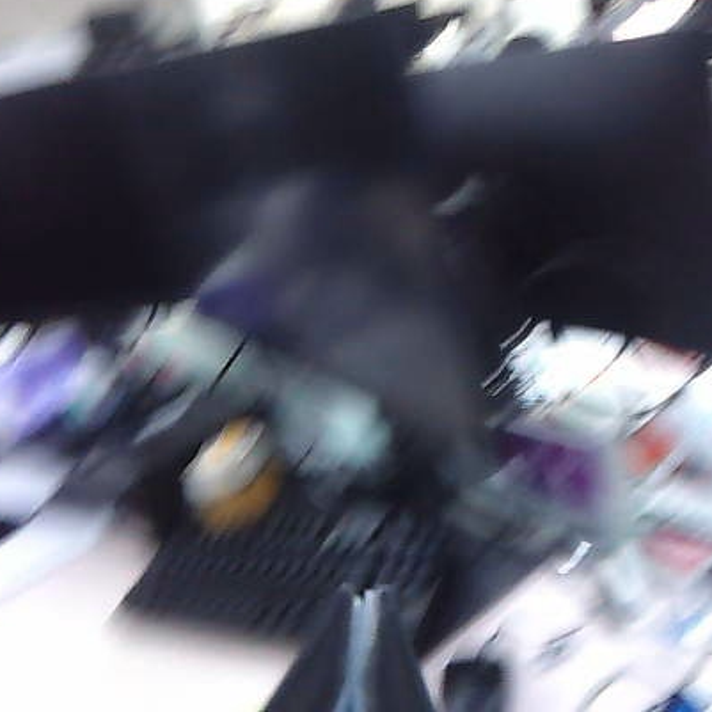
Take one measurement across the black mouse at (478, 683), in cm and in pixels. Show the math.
Actual size ≈ 5.3 cm
Edges: (443, 683), (505, 683)
Apparent size = 505 − 443 = 62 px
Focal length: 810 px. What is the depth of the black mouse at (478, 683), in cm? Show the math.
Depth = focal length × actual size ÷ apparent size = 810 × 5.3 ÷ 62 = 69.2 cm
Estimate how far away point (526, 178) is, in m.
0.850
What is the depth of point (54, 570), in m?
1.024
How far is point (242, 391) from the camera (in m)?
1.122
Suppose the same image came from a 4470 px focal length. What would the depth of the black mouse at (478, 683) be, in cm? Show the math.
Depth = focal length × actual size ÷ apparent size = 4470 × 5.3 ÷ 62 = 382.1 cm
